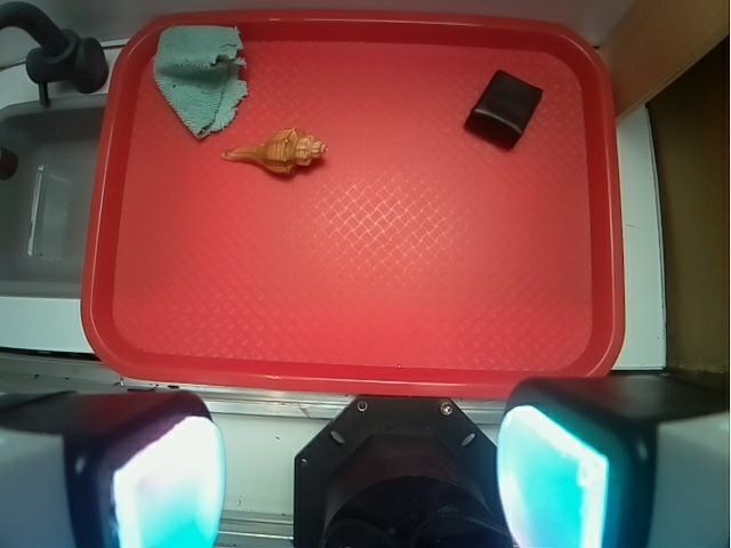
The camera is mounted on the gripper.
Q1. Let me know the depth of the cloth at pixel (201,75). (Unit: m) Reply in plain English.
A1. Along the camera's viewing axis, the cloth at pixel (201,75) is 0.302m out.

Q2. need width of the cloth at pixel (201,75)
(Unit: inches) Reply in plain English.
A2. In reality, the cloth at pixel (201,75) is 2.9in wide.

